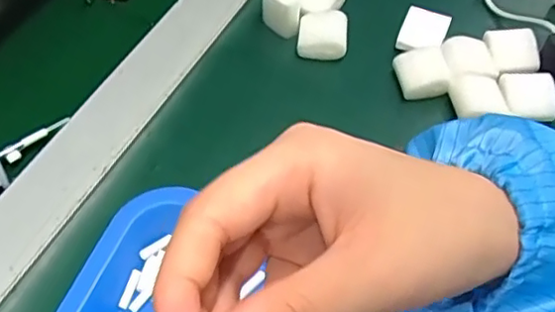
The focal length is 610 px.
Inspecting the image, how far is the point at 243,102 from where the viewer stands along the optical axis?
45.2 centimetres

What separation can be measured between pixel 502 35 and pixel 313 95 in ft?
0.495

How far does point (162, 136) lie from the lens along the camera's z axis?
0.429 m

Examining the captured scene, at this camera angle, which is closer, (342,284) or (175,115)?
(342,284)

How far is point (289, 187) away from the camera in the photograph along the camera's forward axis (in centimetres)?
17.6

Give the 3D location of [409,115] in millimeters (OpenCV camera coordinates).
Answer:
(96, -29, 441)

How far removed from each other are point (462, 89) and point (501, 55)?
0.159ft

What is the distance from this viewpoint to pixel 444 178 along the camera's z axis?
20.1cm

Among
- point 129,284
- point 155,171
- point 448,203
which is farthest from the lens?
point 155,171

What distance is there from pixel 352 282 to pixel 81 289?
0.221 metres

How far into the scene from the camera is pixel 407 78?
443 millimetres

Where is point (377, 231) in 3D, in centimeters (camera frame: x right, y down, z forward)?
(2.9, 2.2, 17.5)

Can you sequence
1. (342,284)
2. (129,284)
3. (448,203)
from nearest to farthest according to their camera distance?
1. (342,284)
2. (448,203)
3. (129,284)

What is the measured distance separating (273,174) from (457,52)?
312 millimetres

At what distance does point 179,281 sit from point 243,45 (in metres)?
0.337

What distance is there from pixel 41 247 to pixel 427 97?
0.280 metres

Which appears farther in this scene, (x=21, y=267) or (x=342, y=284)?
(x=21, y=267)

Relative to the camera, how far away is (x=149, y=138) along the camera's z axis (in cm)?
42.4

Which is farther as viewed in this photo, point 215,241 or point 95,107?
point 95,107

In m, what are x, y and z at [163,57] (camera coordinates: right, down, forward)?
(-0.088, -0.075, 0.469)

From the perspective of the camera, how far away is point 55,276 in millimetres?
358

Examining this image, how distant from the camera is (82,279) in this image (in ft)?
1.137

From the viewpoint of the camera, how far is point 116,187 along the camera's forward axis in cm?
39.8
